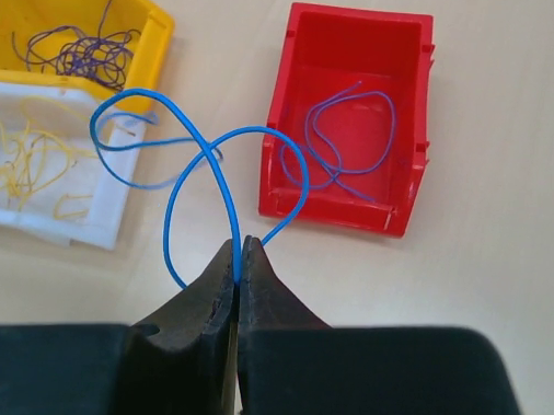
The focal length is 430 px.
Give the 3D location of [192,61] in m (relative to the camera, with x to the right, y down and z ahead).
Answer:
(-0.089, -0.152, 0.444)

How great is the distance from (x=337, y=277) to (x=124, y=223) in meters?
0.20

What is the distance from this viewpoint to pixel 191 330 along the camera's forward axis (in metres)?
0.07

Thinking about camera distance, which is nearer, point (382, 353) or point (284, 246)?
point (382, 353)

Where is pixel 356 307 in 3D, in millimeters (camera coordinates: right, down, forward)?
(65, 82, 364)

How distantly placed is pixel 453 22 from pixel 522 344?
0.32 m

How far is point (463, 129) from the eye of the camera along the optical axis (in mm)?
409

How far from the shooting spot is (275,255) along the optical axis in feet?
1.24

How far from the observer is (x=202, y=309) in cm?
8.6

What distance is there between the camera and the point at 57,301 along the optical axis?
14.67 inches

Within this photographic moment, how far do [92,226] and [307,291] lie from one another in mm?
185

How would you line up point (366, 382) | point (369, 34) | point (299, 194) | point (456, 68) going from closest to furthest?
point (366, 382)
point (299, 194)
point (369, 34)
point (456, 68)

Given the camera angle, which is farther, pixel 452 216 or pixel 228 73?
pixel 228 73

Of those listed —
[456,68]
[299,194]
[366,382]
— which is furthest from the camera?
[456,68]

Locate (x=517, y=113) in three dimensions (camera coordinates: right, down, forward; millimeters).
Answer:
(227, -89, 412)

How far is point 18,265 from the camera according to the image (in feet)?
1.26

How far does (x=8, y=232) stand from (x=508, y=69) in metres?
0.51

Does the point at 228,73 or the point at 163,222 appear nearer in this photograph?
the point at 163,222

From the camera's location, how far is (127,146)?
0.38 m

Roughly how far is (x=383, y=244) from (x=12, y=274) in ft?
1.09

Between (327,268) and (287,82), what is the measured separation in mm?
159

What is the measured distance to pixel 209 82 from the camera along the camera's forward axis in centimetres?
43.5

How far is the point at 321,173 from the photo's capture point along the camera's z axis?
398 millimetres
